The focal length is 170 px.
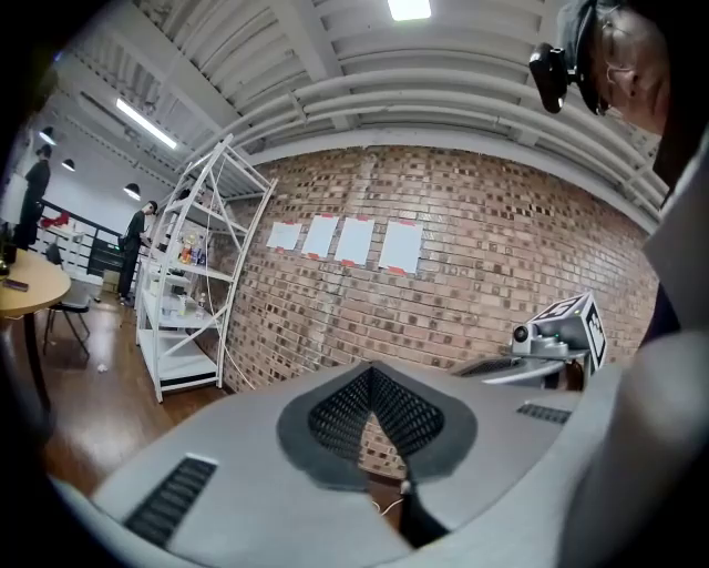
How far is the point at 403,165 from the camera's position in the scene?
3.399 feet

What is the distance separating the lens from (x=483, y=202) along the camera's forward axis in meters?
0.847

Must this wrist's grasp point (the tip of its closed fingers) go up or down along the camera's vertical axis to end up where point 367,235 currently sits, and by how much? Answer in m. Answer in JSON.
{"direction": "up", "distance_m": 0.310}

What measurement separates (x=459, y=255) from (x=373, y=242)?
1.583 ft

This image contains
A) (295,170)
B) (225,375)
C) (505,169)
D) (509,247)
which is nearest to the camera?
(509,247)

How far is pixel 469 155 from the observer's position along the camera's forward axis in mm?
933

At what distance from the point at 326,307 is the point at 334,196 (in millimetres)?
776

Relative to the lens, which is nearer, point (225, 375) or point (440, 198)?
point (440, 198)

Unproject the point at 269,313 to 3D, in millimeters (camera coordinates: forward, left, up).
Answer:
(1049, 660, -242)

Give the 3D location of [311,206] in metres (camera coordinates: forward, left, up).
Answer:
(1.154, 0.398, 0.531)

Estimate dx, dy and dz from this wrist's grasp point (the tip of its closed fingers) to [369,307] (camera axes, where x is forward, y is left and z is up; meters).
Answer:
(0.783, -0.014, -0.106)

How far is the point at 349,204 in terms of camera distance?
107.1 centimetres

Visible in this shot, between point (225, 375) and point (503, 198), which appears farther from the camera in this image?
point (225, 375)

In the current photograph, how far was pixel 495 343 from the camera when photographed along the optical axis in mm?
687

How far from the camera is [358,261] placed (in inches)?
37.98

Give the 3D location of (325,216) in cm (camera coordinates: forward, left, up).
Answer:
(109.8, 27.8, 42.4)

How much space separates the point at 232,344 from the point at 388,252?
1395 mm

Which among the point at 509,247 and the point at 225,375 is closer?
the point at 509,247

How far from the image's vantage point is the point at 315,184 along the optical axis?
3.946 ft

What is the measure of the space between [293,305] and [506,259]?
4.246ft

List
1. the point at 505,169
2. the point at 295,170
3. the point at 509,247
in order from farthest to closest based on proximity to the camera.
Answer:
the point at 295,170 > the point at 505,169 > the point at 509,247

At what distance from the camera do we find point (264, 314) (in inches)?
41.77

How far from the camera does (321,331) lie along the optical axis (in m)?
0.931

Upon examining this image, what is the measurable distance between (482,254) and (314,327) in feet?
3.407

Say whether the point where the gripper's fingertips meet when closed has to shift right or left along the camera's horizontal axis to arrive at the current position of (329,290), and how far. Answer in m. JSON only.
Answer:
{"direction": "left", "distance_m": 0.220}

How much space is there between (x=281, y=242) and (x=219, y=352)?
1067 mm

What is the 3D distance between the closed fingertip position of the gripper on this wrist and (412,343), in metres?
0.776
